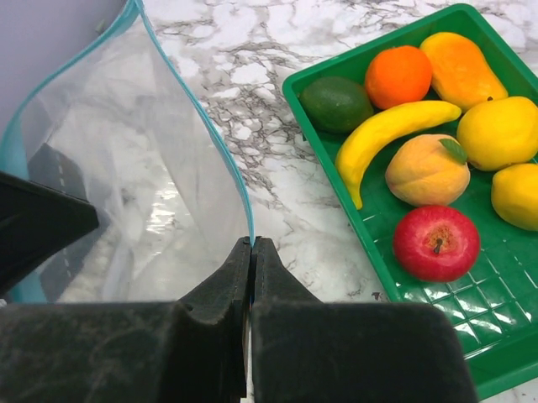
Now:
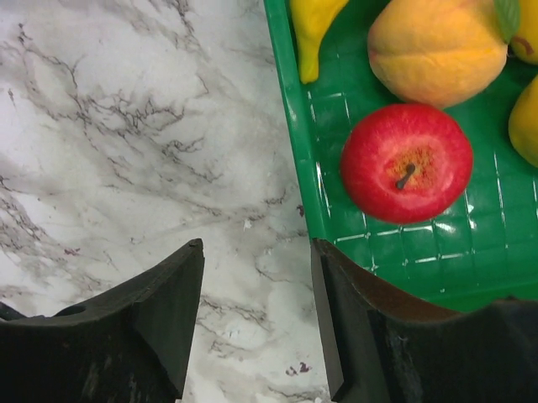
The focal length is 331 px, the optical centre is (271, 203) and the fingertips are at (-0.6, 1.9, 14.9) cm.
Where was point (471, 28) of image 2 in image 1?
[441, 161]
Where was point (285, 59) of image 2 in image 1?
[344, 197]
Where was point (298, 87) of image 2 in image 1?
[357, 210]
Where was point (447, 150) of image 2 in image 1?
[456, 225]
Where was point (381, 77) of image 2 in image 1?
[401, 197]
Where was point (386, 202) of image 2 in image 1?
[432, 265]
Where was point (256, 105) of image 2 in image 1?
[326, 232]
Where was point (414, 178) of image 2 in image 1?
[444, 246]
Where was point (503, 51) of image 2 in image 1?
[464, 168]
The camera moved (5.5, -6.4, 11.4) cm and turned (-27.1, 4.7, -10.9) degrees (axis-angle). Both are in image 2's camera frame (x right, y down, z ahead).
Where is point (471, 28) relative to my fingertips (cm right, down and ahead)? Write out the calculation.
In image 1: (441, 161)
Lens distortion: small
Corrected for the turn = (441, 161) rotated by (27.1, -4.7, 10.9) degrees = (454, 23)
Disparity in x = 454 - 471 = -17 px
Pixels from centre = 454 - 271 = 183 px
Depth = (focal length × move right - pixels from centre × move ahead) / disparity = (331 × 5.5 - 183 × 11.4) / (-17) = (1820.5 - 2086.2) / (-17) = -265.7 / (-17) = 15.6 cm
Right of the camera ≈ 9.6 cm
Down from the camera ≈ -8.4 cm
Offset = (right, down, depth) - fingertips = (9.6, -8.4, 15.6) - (-0.6, 1.9, 14.9) = (10.2, -10.3, 0.7) cm
Between the fingers? no
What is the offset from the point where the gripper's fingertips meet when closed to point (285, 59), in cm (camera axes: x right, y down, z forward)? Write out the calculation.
In image 1: (344, 197)
Lens distortion: small
Corrected for the turn = (344, 197) rotated by (27.1, -4.7, 10.9) degrees = (339, 42)
Disparity in x = 339 - 285 = 54 px
Pixels from centre = 339 - 271 = 68 px
Depth = (focal length × move right - pixels from centre × move ahead) / disparity = (331 × 5.5 - 68 × 11.4) / 54 = (1820.5 - 775.2) / 54 = 1045.3 / 54 = 19.4 cm
Right of the camera = (x - centre x) × depth / focal length = (285 - 271) × 19.4 / 331 = 0.8 cm
Down from the camera = (y - centre y) × depth / focal length = (59 - 203) × 19.4 / 331 = -8.4 cm
Offset = (right, down, depth) - fingertips = (0.8, -8.4, 19.4) - (-0.6, 1.9, 14.9) = (1.4, -10.3, 4.5) cm
Between the fingers? no
